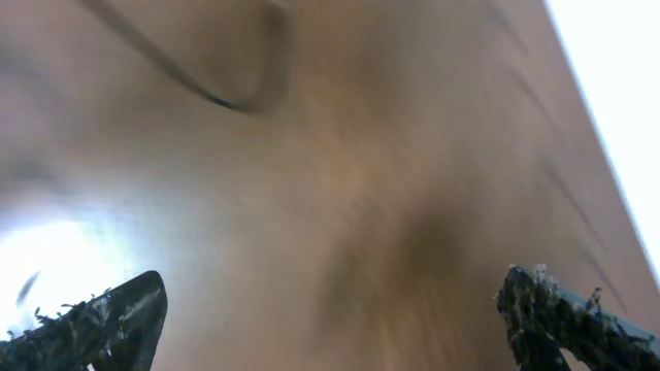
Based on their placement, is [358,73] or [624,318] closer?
[358,73]

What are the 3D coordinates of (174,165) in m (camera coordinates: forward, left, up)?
(0.269, 0.123, 0.015)

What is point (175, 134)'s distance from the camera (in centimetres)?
27.3

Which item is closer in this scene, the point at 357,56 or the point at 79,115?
the point at 79,115

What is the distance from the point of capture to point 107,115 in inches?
10.31

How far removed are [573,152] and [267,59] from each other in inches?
14.12

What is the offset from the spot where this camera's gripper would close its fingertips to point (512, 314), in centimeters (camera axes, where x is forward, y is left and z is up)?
(-0.5, -5.0, -0.1)

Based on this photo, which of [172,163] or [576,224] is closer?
[172,163]

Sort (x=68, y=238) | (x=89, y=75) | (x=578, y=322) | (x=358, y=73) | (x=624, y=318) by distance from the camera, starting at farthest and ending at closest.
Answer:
(x=624, y=318) > (x=358, y=73) > (x=89, y=75) > (x=68, y=238) > (x=578, y=322)

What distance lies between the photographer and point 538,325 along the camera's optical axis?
0.08 m

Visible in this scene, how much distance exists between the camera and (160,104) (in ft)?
0.90

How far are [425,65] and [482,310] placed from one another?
25.3cm

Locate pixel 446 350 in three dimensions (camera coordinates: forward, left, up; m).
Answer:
(0.307, -0.110, -0.154)

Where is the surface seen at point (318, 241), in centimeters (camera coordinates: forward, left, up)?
(29.1, 0.8, -5.0)

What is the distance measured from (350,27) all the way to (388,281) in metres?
0.25

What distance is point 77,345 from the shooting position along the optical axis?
6.3 cm

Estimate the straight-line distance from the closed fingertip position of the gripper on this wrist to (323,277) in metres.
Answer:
0.20

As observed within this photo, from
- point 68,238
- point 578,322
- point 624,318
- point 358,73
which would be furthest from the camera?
point 624,318

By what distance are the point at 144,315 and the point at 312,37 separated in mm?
294

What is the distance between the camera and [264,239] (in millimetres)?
279

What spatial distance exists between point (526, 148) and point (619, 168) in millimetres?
132

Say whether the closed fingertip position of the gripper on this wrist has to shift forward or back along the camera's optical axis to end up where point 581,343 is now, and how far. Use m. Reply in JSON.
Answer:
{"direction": "back", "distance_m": 0.029}

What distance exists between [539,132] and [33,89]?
1.576 feet

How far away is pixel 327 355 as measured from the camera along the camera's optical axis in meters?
0.28

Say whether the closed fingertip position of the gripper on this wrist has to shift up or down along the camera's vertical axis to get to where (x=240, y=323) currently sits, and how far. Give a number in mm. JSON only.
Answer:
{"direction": "down", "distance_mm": 76}

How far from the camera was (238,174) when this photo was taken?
0.924ft

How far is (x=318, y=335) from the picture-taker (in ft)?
0.91
